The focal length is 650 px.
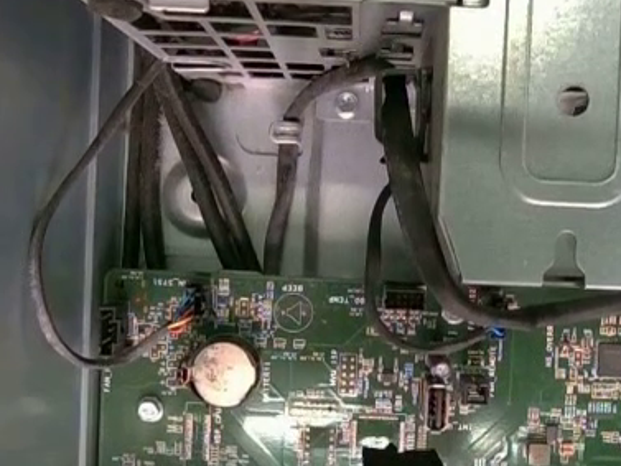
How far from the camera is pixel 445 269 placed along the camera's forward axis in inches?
5.28

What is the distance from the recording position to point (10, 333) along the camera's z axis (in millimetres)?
163

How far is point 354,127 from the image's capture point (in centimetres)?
21.6

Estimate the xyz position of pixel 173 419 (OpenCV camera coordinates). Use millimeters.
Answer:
(-43, 59, 211)

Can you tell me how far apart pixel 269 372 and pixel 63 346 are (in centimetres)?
6.3

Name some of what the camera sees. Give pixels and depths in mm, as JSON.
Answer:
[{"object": "grey metal drive bracket", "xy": [560, 65], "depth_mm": 118}, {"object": "coin battery", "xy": [226, 372], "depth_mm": 203}]

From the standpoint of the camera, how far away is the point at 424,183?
0.134 m

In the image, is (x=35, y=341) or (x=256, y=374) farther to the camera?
(x=256, y=374)

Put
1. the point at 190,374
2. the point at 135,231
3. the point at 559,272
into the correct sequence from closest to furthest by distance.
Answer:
the point at 559,272 < the point at 190,374 < the point at 135,231

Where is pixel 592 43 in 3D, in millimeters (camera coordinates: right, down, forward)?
(53, -36, 117)

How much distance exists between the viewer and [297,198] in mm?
220

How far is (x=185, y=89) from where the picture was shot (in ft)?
0.724

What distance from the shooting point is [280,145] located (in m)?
0.219

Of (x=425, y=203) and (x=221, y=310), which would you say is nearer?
(x=425, y=203)

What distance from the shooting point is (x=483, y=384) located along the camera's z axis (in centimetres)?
20.0

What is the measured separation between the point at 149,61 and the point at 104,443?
12.0 centimetres

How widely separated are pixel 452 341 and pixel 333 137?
77 millimetres

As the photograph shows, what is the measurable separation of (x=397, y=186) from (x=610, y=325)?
0.362 ft
